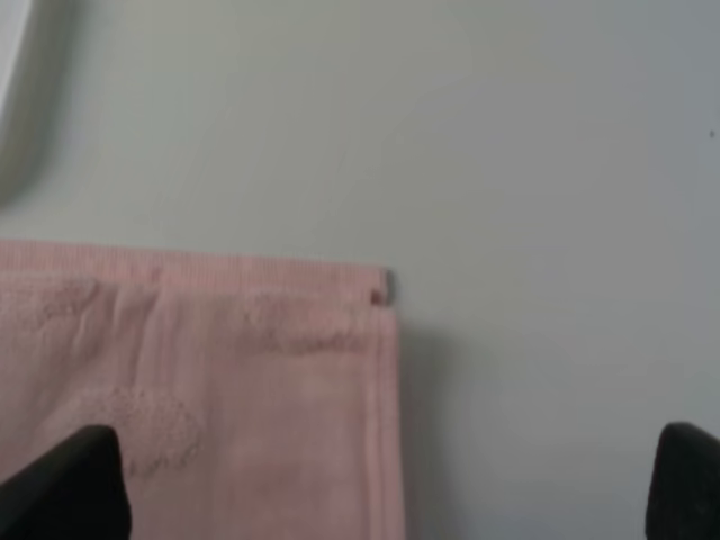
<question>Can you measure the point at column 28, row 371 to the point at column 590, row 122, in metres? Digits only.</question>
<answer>0.267</answer>
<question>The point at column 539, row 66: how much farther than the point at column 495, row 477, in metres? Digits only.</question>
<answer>0.094</answer>
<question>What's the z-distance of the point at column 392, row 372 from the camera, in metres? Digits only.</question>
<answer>0.244</answer>
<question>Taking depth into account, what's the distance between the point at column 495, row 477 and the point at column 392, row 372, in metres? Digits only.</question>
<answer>0.055</answer>
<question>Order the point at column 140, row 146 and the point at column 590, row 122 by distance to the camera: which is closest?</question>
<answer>point at column 140, row 146</answer>
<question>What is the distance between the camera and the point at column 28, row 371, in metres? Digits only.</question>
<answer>0.233</answer>
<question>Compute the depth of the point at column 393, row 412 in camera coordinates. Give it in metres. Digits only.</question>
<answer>0.239</answer>
